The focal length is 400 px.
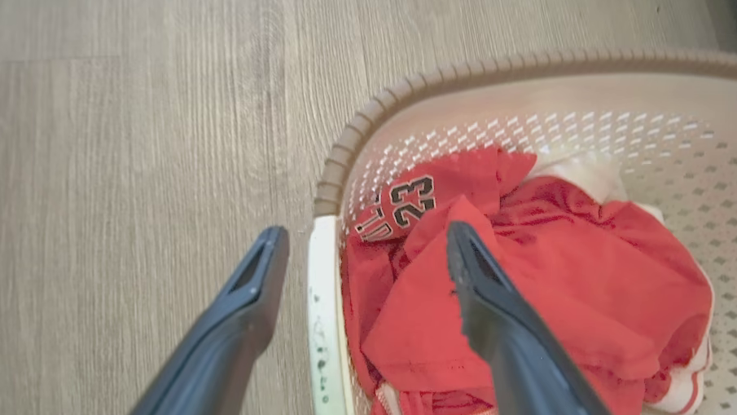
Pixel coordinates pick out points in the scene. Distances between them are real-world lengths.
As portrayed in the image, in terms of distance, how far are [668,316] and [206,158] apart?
0.355 meters

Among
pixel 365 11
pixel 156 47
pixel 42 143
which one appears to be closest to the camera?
pixel 42 143

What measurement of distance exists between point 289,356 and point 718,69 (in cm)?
33.7

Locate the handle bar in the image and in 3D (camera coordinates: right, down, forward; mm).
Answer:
[322, 328], at (-18, 46, 156)

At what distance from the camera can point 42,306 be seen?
28.0 cm

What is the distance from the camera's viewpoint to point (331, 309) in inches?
6.14

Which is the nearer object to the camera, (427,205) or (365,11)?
(427,205)

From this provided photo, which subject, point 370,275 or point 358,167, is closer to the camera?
point 358,167

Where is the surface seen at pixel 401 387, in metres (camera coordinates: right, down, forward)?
(0.020, 0.110, 0.248)

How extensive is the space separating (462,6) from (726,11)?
324 mm

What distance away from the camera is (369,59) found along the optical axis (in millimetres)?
357

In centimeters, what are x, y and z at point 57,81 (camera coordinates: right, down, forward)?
(-25.1, -10.1, 31.6)

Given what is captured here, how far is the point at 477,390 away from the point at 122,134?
31.7cm

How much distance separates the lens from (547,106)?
24.6cm

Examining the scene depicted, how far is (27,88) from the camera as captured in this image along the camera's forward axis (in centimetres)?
31.2

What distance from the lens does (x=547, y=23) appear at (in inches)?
15.38

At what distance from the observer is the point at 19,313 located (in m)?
0.277

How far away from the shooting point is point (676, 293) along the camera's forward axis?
26.9 centimetres
